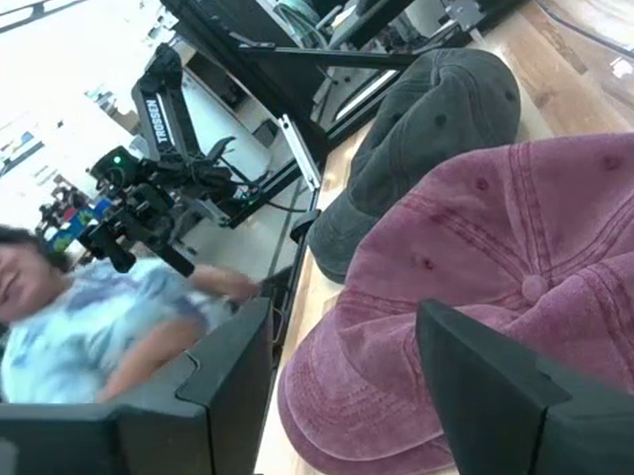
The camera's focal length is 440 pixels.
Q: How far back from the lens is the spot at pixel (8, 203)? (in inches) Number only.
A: 134.8
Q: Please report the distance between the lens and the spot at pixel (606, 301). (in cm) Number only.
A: 17.7
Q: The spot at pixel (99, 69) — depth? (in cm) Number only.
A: 408.1
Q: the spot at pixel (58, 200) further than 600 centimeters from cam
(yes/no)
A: no
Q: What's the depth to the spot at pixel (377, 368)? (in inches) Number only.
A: 9.3
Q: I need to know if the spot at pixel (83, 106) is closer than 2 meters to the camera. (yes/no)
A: no
